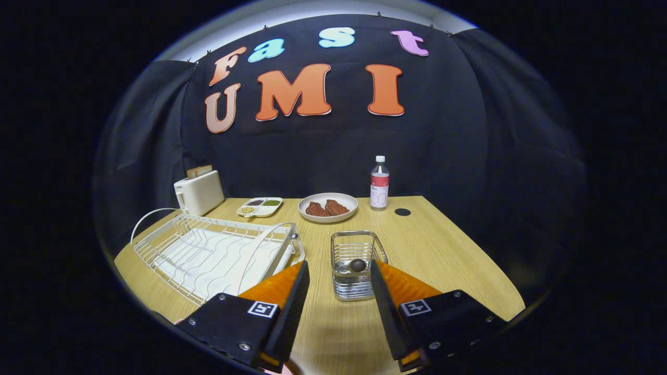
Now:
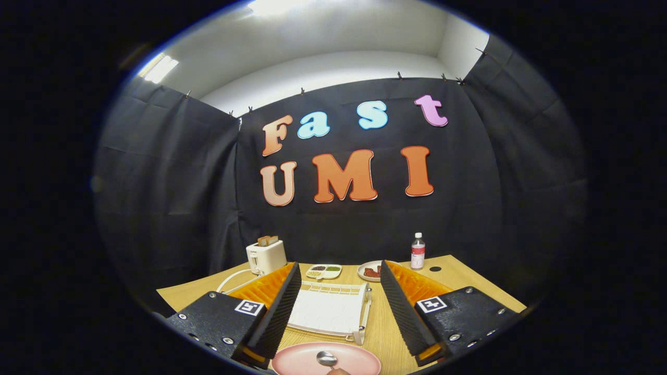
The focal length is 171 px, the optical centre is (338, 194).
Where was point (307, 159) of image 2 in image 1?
[253, 79]
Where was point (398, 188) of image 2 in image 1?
[359, 104]
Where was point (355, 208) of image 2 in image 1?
[304, 126]
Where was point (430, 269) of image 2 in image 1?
[396, 211]
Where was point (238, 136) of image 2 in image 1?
[191, 76]
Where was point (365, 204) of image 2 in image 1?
[315, 122]
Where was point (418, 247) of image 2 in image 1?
[380, 176]
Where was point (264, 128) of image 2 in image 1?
[217, 62]
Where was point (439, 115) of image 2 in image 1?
[418, 47]
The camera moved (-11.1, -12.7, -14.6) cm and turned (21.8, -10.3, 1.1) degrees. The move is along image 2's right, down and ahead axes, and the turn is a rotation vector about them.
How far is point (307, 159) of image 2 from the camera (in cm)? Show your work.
In image 1: (253, 79)
Lens distortion: too large to triangulate
Estimated depth ≈ 94.1 cm
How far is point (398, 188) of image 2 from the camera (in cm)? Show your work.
In image 1: (359, 104)
Lens distortion: too large to triangulate
Estimated depth ≈ 80.5 cm
